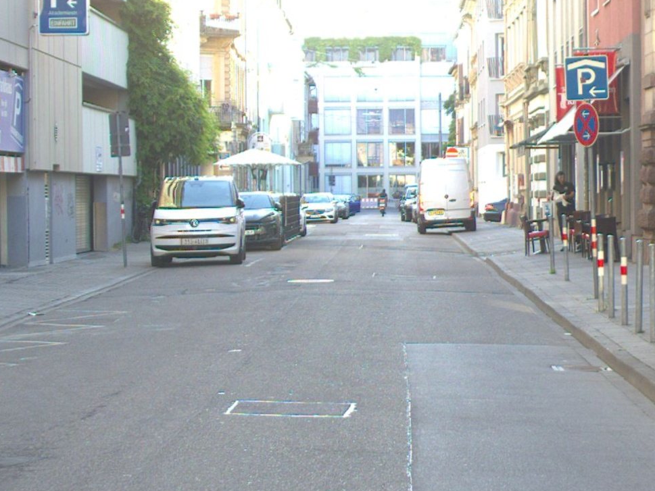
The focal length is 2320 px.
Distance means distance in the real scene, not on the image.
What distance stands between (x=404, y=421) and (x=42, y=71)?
31871mm

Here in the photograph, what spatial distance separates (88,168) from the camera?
5245 centimetres

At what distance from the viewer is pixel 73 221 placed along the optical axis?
50.5 metres

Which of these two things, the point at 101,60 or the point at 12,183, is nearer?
the point at 12,183

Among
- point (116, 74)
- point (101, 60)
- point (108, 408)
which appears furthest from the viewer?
point (116, 74)

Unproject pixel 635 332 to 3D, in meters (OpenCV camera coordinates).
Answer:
(3.22, 0.91, 24.19)

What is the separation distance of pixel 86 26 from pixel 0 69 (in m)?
5.67

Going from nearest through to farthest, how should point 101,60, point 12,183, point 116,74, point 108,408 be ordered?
1. point 108,408
2. point 12,183
3. point 101,60
4. point 116,74

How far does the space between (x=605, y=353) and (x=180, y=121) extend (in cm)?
4313

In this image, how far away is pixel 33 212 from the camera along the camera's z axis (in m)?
47.0

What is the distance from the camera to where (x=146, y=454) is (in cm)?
1360

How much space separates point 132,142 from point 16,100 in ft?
53.6

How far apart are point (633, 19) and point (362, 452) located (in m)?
33.2

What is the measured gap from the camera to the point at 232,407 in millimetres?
16718

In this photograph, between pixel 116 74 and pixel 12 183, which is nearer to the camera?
pixel 12 183

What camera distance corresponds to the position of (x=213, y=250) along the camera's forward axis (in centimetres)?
4853

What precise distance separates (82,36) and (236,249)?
6.24m

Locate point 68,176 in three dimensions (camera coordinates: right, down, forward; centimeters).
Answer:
(-558, -148, 5026)

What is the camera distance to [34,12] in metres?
44.9

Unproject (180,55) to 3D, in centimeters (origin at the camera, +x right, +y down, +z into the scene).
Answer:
(-418, -538, 6604)

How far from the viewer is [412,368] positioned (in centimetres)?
2061

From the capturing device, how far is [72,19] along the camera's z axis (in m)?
47.0
